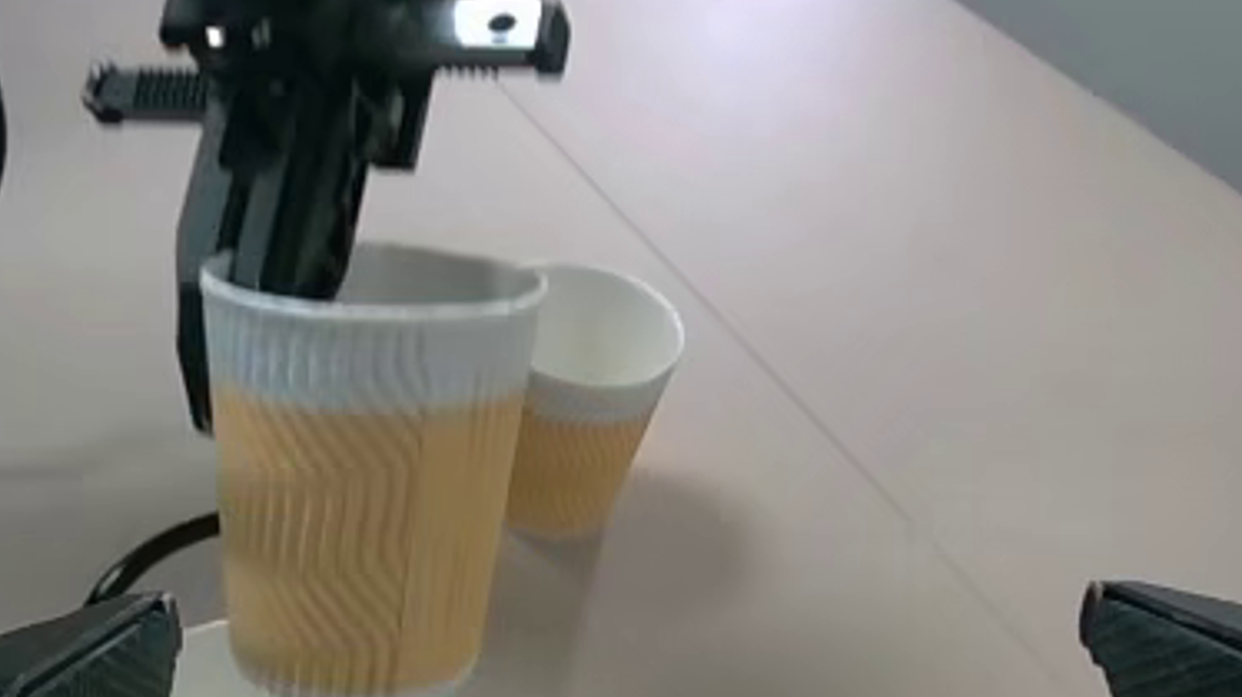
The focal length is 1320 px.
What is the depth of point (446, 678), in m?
0.29
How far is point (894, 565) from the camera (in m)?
0.52
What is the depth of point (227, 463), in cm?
26.2
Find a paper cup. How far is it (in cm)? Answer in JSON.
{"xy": [370, 403], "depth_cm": 24.4}
